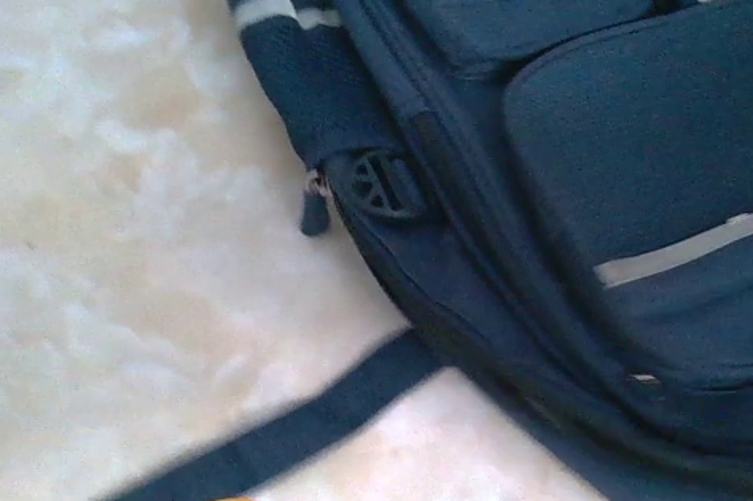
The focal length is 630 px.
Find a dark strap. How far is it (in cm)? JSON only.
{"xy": [273, 436], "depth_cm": 25.4}
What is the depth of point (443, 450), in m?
0.262
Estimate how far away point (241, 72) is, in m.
0.305
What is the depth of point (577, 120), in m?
0.251
